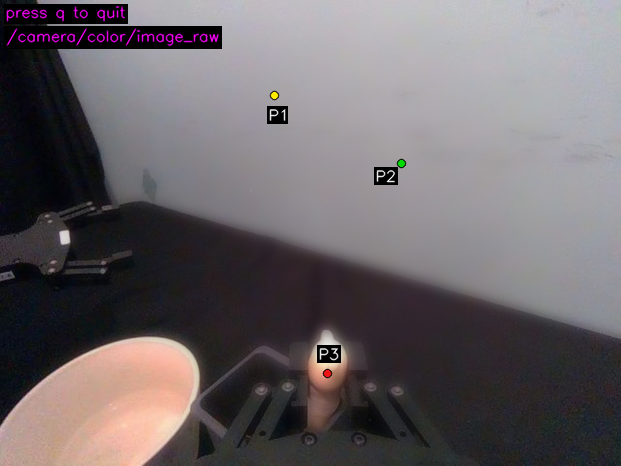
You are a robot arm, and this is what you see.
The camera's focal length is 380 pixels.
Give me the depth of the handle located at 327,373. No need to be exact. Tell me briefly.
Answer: Maybe 144 mm.
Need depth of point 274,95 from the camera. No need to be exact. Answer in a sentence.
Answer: I'd estimate 501 mm.
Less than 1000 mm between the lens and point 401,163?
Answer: yes
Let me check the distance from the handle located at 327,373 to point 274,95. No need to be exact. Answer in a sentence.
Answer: The distance is about 429 mm.
